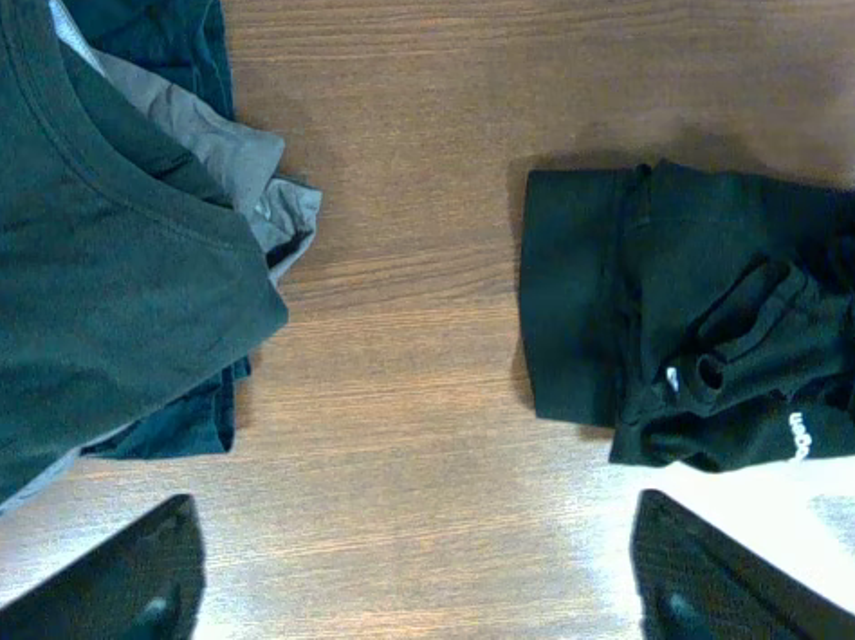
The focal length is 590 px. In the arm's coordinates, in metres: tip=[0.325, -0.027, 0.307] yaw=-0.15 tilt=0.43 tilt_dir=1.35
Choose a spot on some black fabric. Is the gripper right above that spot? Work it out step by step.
Black fabric: at (157, 27)
Where the gripper would land: (406, 351)
Error right in the image ≈ -0.165 m
Error up in the image ≈ 0.211 m
Image right, in the arm's axes = (cos(yaw), sin(yaw)) = (cos(-0.15), sin(-0.15)) = (0.989, -0.149)
Image up, in the arm's axes = (-sin(yaw), cos(yaw)) = (0.149, 0.989)
Move = error right × image right + error up × image up = -0.165 × (0.989, -0.149) + 0.211 × (0.149, 0.989) = (-0.132, 0.233) m
Goal = tip + move = (0.325, -0.027) + (-0.132, 0.233) = (0.193, 0.206) m
Length of the move = √((-0.132)² + 0.233²) = 0.268 m
Lined up (within 0.02 m)? 0.268 ≥ 0.02, so no
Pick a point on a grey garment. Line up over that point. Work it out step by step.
Grey garment: at (237, 150)
Where the gripper would land: (406, 351)
Error right in the image ≈ -0.108 m
Error up in the image ≈ 0.128 m
Image right, in the arm's axes = (cos(yaw), sin(yaw)) = (cos(-0.15), sin(-0.15)) = (0.989, -0.149)
Image up, in the arm's axes = (-sin(yaw), cos(yaw)) = (0.149, 0.989)
Move = error right × image right + error up × image up = -0.108 × (0.989, -0.149) + 0.128 × (0.149, 0.989) = (-0.088, 0.143) m
Goal = tip + move = (0.325, -0.027) + (-0.088, 0.143) = (0.237, 0.116) m
Length of the move = √((-0.088)² + 0.143²) = 0.168 m
Lined up already (within 0.02 m)? 0.168 ≥ 0.02, so no
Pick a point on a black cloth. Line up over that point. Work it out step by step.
Black cloth: at (758, 316)
Where the gripper would land: (406, 351)
Error right in the image ≈ 0.227 m
Error up in the image ≈ 0.028 m
Image right, in the arm's axes = (cos(yaw), sin(yaw)) = (cos(-0.15), sin(-0.15)) = (0.989, -0.149)
Image up, in the arm's axes = (-sin(yaw), cos(yaw)) = (0.149, 0.989)
Move = error right × image right + error up × image up = 0.227 × (0.989, -0.149) + 0.028 × (0.149, 0.989) = (0.229, -0.006) m
Goal = tip + move = (0.325, -0.027) + (0.229, -0.006) = (0.554, -0.033) m
Length of the move = √(0.229² + (-0.006)²) = 0.229 m
Lined up already (within 0.02 m)? 0.229 ≥ 0.02, so no
